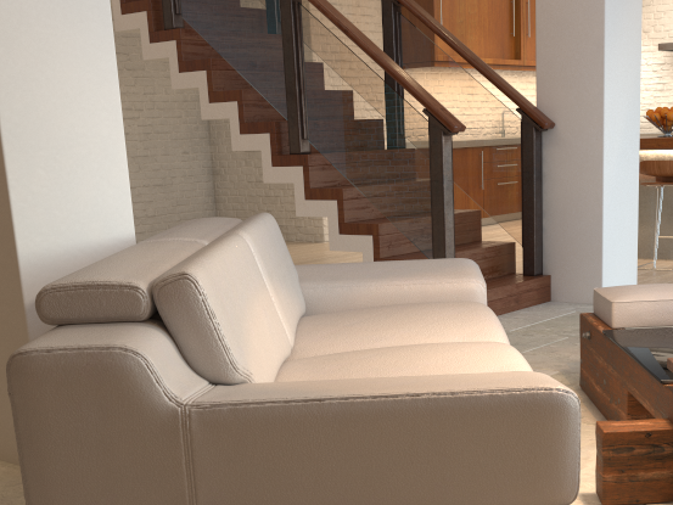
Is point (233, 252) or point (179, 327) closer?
point (179, 327)

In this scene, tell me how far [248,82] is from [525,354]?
2.62 meters

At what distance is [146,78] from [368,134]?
18.2 ft

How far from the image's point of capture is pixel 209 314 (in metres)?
2.31

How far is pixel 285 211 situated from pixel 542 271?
4.96 meters

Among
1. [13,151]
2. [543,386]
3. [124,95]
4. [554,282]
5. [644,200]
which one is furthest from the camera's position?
[124,95]

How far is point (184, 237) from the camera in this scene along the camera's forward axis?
128 inches

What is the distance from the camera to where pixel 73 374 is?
81.3 inches

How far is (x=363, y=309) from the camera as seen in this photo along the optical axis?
148 inches

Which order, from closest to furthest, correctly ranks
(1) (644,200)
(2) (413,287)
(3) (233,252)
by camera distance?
(3) (233,252)
(2) (413,287)
(1) (644,200)

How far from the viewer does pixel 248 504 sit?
208cm

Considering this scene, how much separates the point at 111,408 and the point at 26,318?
1.42 meters

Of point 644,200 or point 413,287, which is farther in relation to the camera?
point 644,200

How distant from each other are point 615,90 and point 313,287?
2.91 metres

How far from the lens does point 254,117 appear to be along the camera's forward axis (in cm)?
663

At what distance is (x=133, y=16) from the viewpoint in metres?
7.12

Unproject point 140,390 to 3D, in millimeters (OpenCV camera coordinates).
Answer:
(-378, 266, 2066)

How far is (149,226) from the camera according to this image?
1107 cm

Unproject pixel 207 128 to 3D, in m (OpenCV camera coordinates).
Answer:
(-1.34, -1.26, 11.63)

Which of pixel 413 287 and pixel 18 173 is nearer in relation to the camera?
pixel 18 173

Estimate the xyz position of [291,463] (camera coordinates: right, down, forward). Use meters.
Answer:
(-0.09, 0.41, 2.07)

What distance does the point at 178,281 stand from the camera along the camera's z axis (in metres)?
2.31

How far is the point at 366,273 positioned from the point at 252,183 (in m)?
7.28
